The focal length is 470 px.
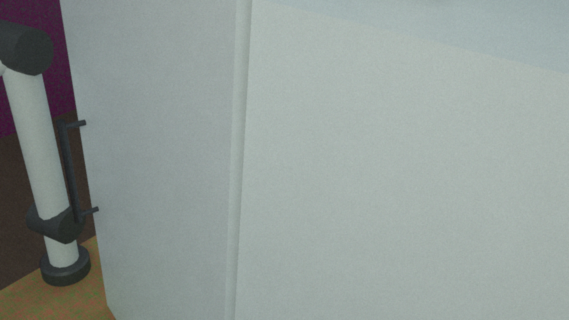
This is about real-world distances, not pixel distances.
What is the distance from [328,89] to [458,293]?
15.7 cm

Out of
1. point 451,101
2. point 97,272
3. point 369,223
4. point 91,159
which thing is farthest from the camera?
point 97,272

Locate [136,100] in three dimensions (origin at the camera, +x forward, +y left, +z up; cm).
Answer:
(46.2, 14.5, 5.9)

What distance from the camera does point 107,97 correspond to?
52.7cm

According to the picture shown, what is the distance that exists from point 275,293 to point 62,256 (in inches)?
23.67

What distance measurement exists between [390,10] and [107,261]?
2.044 ft

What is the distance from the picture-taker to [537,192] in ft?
0.832

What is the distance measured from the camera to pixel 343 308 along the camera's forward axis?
0.368 meters

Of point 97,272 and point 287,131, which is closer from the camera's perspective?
point 287,131

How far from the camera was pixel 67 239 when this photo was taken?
0.826 meters

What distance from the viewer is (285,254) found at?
375 millimetres

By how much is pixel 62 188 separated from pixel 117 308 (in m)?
0.221

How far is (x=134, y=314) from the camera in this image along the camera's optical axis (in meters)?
0.706

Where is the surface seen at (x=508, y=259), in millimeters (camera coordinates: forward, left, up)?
(279, -132, -59)

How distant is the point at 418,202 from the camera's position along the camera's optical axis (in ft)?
0.963

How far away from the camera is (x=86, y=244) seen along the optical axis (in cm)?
97.0

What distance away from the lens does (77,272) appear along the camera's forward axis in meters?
0.868

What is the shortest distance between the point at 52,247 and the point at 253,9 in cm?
71.8

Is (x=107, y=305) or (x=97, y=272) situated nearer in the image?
(x=107, y=305)

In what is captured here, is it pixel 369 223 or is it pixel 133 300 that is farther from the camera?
pixel 133 300

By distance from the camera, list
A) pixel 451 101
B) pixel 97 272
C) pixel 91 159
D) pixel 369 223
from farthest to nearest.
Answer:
1. pixel 97 272
2. pixel 91 159
3. pixel 369 223
4. pixel 451 101

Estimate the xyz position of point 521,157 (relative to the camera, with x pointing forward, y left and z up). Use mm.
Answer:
(250, -125, 2)

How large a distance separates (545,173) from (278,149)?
0.165 metres
